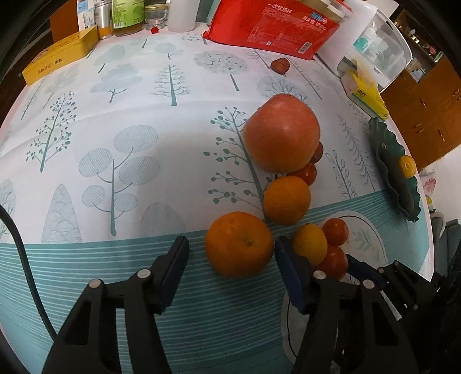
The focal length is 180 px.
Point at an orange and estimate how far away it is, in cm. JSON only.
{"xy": [239, 243], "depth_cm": 10.2}
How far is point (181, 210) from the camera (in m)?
0.14
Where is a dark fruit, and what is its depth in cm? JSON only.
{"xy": [281, 65], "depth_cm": 22.8}
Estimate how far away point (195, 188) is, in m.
0.14
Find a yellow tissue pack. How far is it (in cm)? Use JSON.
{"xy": [365, 95], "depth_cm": 27.4}
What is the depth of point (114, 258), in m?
0.11
